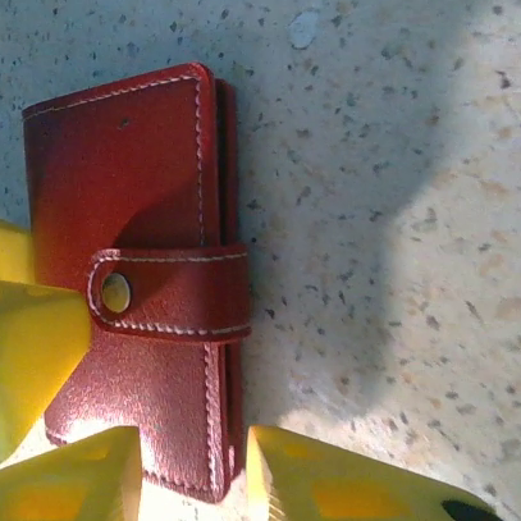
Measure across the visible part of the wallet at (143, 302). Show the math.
True span ≈ 10.3 cm
Edge pixels: (127, 80), (157, 483)
Span in pixels = √((157 − 127)² + (483 − 80)²) = 404 px
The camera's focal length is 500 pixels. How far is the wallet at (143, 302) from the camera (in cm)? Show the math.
Depth = focal length × true span / span in pixels = 500 × 10.3 / 404 = 12.7 cm
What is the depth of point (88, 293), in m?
0.13
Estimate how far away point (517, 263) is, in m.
0.09
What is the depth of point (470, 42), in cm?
9.0
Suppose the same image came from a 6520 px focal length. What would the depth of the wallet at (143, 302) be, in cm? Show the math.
Depth = focal length × true span / span in pixels = 6520 × 10.3 / 404 = 166.2 cm
